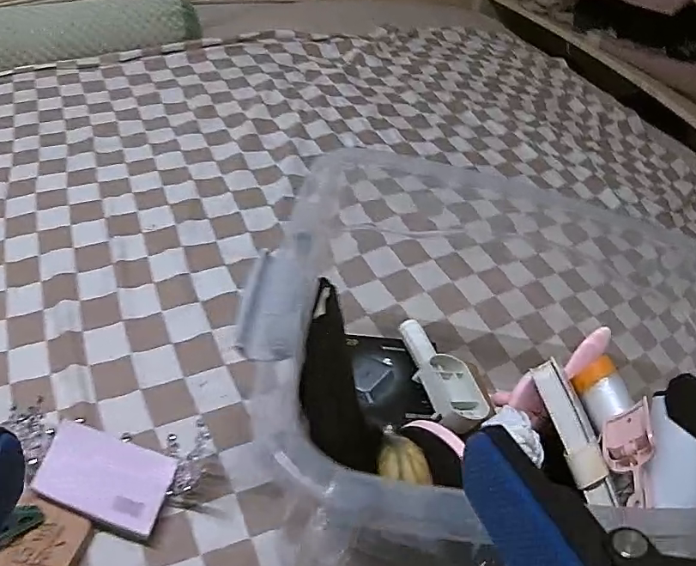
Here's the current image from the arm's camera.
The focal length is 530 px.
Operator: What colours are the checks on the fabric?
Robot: Brown and white
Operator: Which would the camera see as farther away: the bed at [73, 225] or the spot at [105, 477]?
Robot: the bed
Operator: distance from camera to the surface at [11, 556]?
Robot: approximately 27.1cm
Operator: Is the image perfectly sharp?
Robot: No, it looks somewhat soft and grainy.
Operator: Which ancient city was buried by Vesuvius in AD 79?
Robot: Pompeii was buried when Vesuvius erupted in AD 79.
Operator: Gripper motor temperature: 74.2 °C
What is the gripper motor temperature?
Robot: The gripper motor temperature is 74.2 °C.
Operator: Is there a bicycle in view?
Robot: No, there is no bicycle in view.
